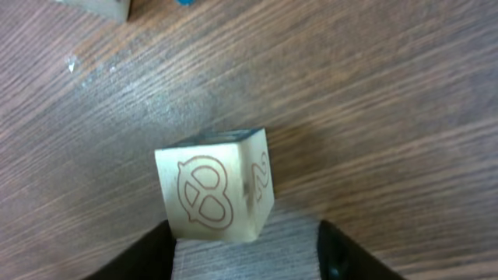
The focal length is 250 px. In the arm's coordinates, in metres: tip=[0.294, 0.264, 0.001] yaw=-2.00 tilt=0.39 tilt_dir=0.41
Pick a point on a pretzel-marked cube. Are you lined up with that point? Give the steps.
Pretzel-marked cube: at (214, 187)
Going straight down, the gripper lands at: (254, 218)
Offset right in the image ≈ -0.003 m
Offset up in the image ≈ 0.024 m
Image right, in the arm's axes = (cos(yaw), sin(yaw)) = (cos(-2.00), sin(-2.00)) = (-0.416, -0.909)
Image up, in the arm's axes = (-sin(yaw), cos(yaw)) = (0.909, -0.416)
Move = offset right × image right + offset up × image up = -0.003 × (-0.416, -0.909) + 0.024 × (0.909, -0.416) = (0.023, -0.007) m
Goal = tip + move = (0.294, 0.264) + (0.023, -0.007) = (0.317, 0.257) m
Distance to move = √(0.023² + (-0.007)²) = 0.024 m
Lined up (within 0.02 m)? 0.024 ≥ 0.02, so no
